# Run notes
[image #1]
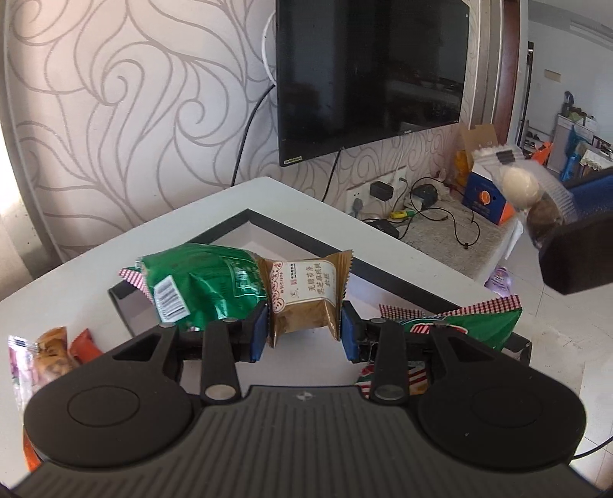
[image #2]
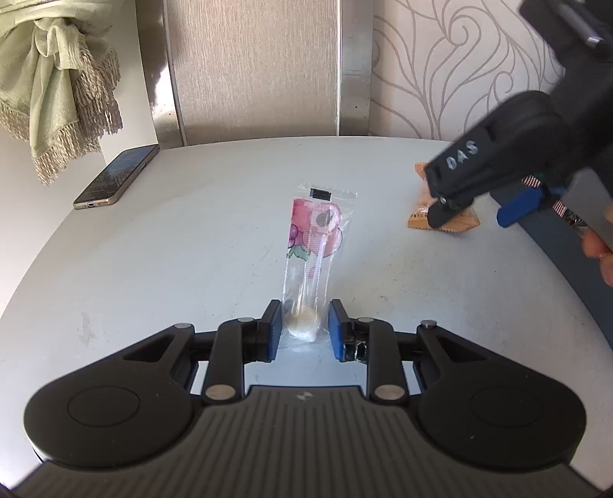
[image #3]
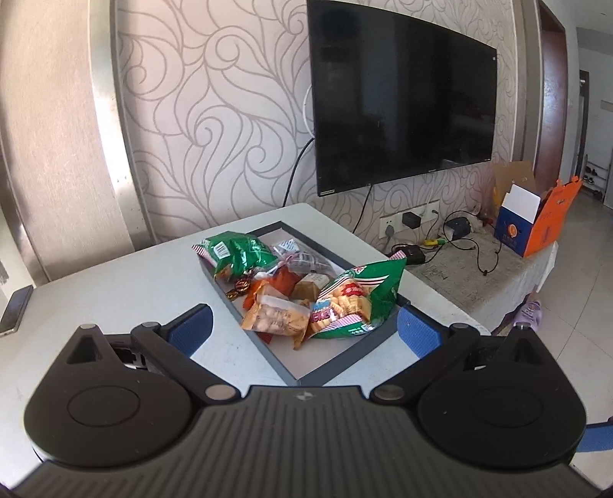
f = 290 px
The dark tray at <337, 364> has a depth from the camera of 11 inches.
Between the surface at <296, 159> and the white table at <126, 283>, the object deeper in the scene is the surface at <296, 159>.
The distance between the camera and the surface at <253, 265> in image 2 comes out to 8 inches.
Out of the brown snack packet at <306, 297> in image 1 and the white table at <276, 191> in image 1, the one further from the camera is the white table.
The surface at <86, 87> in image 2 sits 10 inches from the camera.
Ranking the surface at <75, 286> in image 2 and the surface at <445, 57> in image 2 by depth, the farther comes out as the surface at <445, 57> in image 2.
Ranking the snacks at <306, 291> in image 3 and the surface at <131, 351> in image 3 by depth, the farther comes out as the snacks at <306, 291> in image 3.
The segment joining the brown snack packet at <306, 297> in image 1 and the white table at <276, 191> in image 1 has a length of 12 inches.
